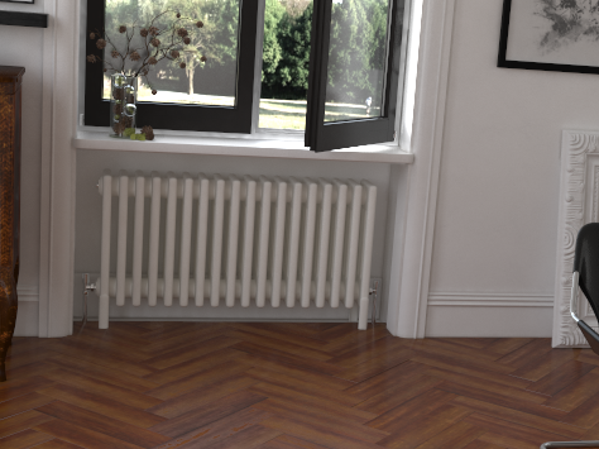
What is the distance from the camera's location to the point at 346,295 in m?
5.51

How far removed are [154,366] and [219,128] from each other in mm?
1212

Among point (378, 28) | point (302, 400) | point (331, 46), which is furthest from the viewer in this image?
point (378, 28)

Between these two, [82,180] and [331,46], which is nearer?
[331,46]

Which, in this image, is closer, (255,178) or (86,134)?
(86,134)

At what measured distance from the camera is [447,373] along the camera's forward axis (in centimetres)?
495

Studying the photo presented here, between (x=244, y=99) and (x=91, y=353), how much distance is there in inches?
54.5

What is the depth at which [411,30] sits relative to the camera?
532cm

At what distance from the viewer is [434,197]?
17.5 feet

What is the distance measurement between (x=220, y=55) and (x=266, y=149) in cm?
54

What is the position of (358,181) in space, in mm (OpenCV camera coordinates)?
(299, -217, 5676)

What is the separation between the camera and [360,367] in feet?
16.3

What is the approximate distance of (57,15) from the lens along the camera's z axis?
4867mm

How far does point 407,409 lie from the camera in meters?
4.48

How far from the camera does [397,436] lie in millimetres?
4179

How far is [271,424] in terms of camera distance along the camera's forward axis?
4241mm

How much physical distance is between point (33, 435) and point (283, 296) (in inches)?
69.7

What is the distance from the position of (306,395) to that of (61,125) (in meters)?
1.59

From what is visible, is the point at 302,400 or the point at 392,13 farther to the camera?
the point at 392,13

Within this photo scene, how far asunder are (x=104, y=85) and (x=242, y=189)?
79 cm

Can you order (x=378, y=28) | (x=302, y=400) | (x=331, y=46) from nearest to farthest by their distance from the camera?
(x=302, y=400) → (x=331, y=46) → (x=378, y=28)

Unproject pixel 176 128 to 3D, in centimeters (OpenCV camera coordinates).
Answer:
(-57, -45, 533)

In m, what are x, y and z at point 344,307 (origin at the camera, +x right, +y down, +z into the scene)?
(0.23, 0.43, 5.77)
